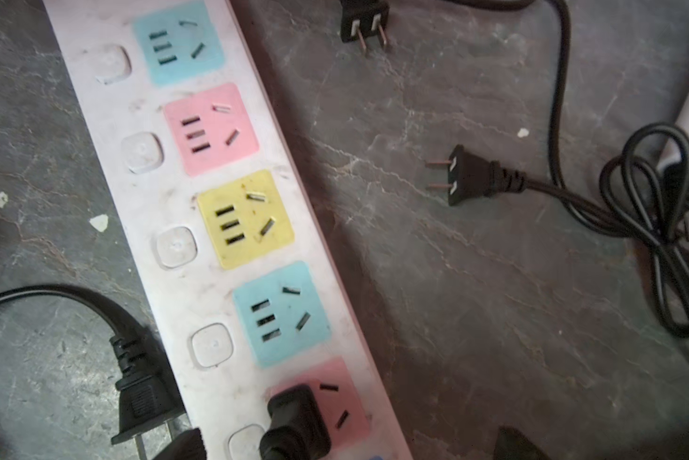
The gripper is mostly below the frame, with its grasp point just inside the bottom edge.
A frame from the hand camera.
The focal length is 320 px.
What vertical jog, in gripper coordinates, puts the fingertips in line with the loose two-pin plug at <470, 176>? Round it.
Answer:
It's 5 centimetres up in the gripper's frame.
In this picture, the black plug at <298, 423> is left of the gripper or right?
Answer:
Left!
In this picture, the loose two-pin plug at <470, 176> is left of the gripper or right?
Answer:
Right!
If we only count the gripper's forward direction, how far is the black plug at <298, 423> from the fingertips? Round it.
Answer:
2 centimetres in the pointing direction.
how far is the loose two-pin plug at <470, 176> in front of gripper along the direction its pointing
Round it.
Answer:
Approx. 11 centimetres.
